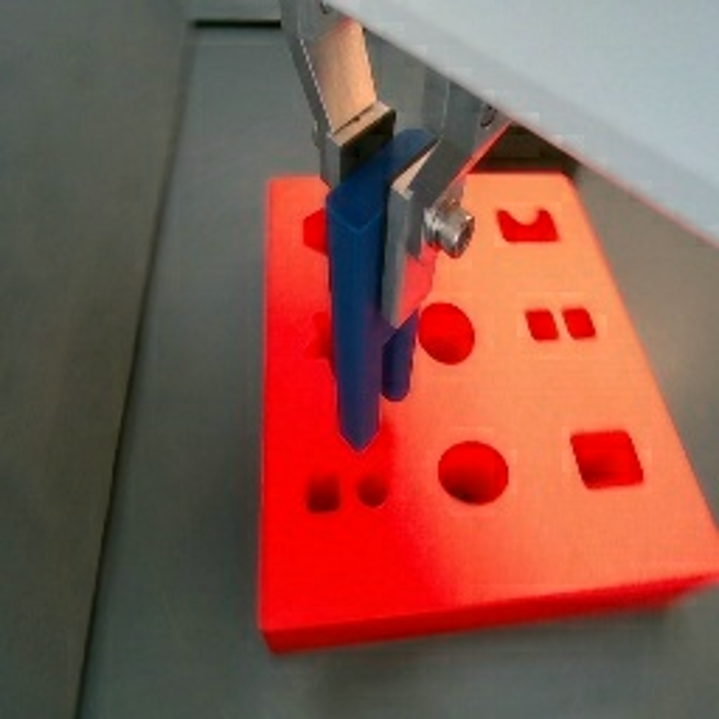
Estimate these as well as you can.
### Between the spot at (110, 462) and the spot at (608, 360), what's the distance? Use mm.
301 millimeters

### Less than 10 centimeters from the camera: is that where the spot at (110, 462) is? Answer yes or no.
No

